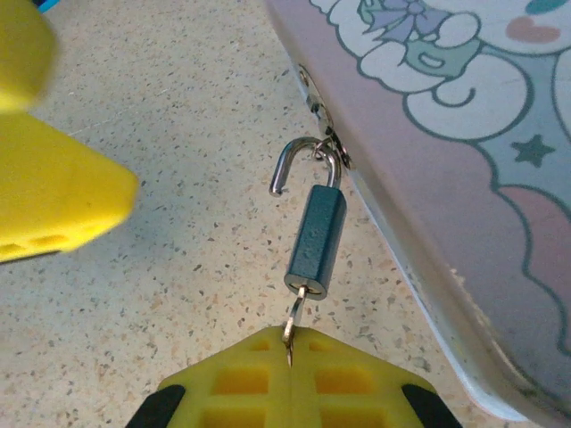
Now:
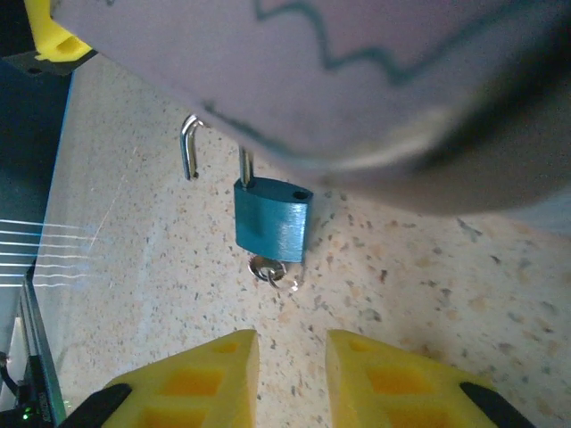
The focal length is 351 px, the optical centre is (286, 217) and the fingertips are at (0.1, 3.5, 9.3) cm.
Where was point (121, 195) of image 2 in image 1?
[120, 122]
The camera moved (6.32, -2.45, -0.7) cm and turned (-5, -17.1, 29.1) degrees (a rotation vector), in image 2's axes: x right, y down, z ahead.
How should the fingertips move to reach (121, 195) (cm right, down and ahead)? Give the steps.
In image 1: (120, 122)
Lens distortion: small
Corrected for the turn = (120, 122) rotated by (5, 17.1, -29.1) degrees = (200, 162)
Shift in x = 200 - 121 = 79 px
Pixels from centre = 200 - 286 = -86 px
Depth = (focal length * move right - pixels from centre * move ahead) / shift = (351 * 6.32 - (-86) * (-0.7)) / 79 = (2218.32 - 60.2) / 79 = 2158.12 / 79 = 27.3 cm
Right of the camera ≈ -13.0 cm
Down from the camera ≈ -1.7 cm
From the fingertips = (right, down, depth) - fingertips = (-13.0, -1.7, 27.3) - (0.1, 3.5, 9.3) = (-13.1, -5.2, 18.0) cm
Between the fingers? no
